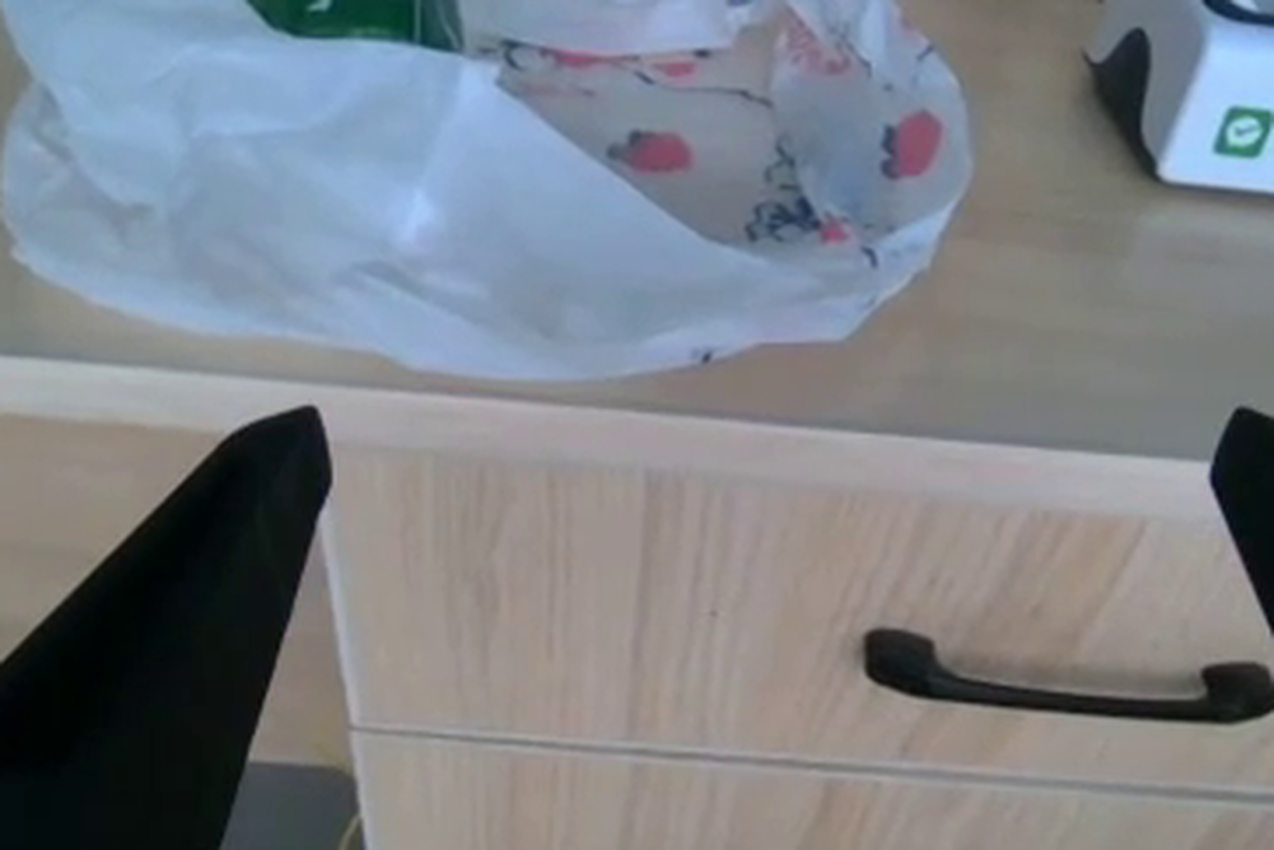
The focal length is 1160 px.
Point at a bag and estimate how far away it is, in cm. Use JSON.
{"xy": [481, 218], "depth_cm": 22.6}
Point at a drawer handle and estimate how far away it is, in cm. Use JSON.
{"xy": [1237, 697], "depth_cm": 34.6}
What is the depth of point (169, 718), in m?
0.088
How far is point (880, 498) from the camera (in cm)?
30.4
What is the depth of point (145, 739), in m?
0.084
